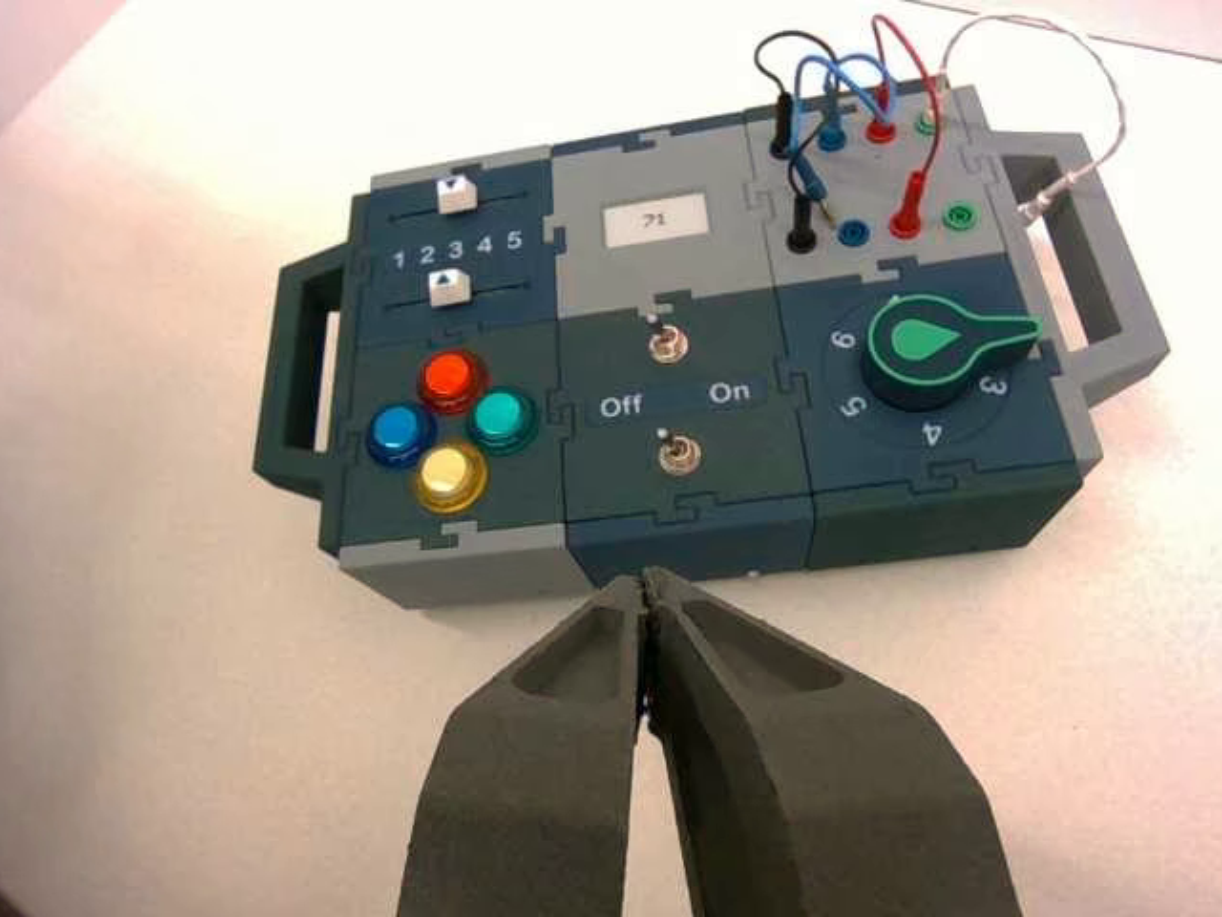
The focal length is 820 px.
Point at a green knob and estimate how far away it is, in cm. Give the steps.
Pixel: (934, 344)
Edge pixels: (866, 339), (996, 370)
Apparent size = sqrt((996 - 866)^2 + (370 - 339)^2) = 134 px
Real size: about 5.5 cm
Distance = focal length * real size / apparent size = 820 * 5.5 / 134 = 33.7 cm
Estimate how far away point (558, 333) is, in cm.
38.0
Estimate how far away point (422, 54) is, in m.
0.607
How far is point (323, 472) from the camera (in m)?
0.372
